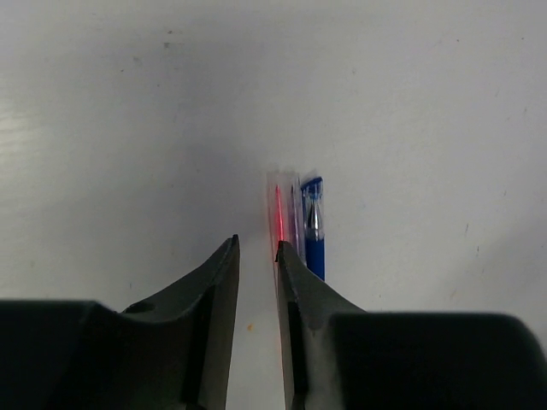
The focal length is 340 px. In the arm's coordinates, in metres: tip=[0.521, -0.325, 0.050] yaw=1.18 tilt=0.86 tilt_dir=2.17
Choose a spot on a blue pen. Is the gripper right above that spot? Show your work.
Blue pen: pixel (312, 190)
Spot straight below the gripper: (235, 234)
Error right in the picture: about 0.046 m
Error up in the picture: about 0.020 m
Picture right, in the arm's axes = (cos(yaw), sin(yaw)) = (cos(1.18), sin(1.18)) = (0.381, 0.925)
Picture up, in the arm's axes = (-sin(yaw), cos(yaw)) = (-0.925, 0.381)
Move = error right * picture right + error up * picture up = 0.046 * (0.381, 0.925) + 0.020 * (-0.925, 0.381) = (-0.001, 0.050) m
Target = tip + move = (0.521, -0.325) + (-0.001, 0.050) = (0.520, -0.275) m
Length of the move = sqrt((-0.001)^2 + 0.050^2) = 0.050 m
Lined up (within 0.02 m)? 0.050 >= 0.02, so no
